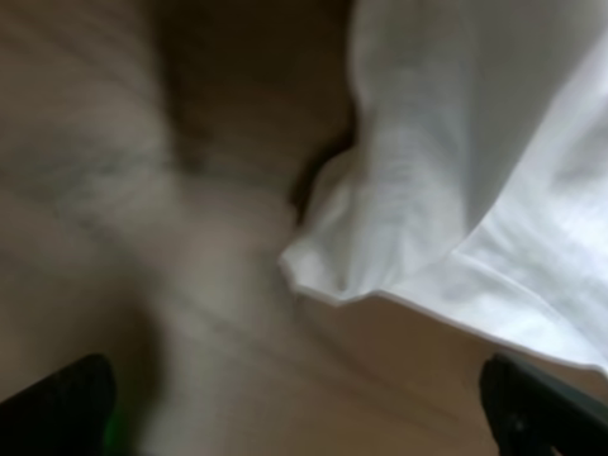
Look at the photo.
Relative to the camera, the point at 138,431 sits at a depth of 19.5 cm.
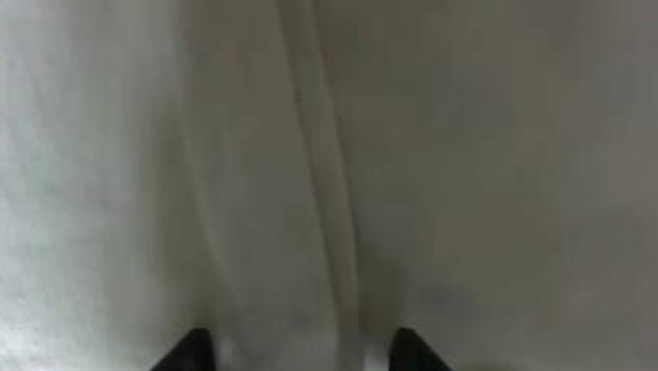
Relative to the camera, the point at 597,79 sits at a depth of 8.7 cm.
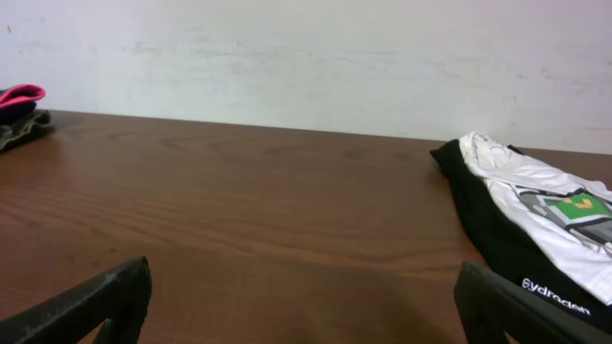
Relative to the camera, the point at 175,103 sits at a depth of 64.5 cm.
